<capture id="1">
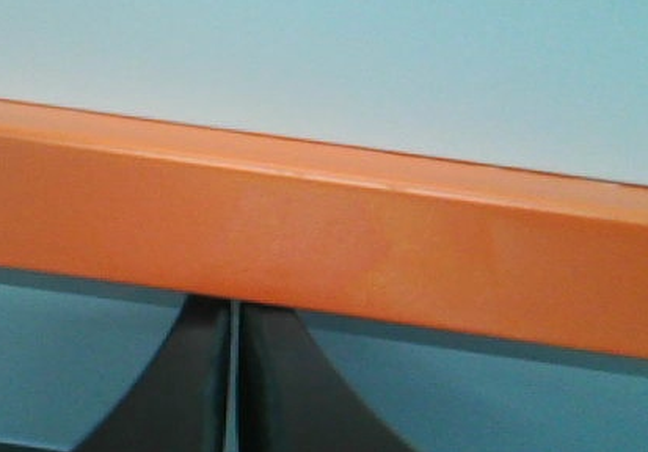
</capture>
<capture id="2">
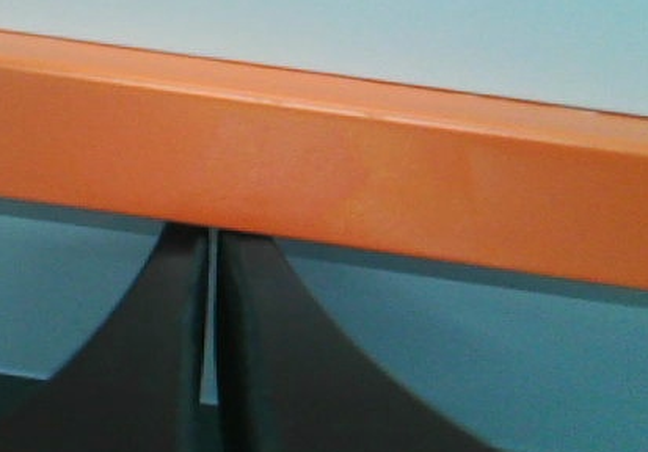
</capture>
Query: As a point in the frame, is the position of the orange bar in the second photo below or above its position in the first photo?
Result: above
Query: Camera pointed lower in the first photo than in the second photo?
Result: no
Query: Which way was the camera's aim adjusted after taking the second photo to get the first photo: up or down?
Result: up
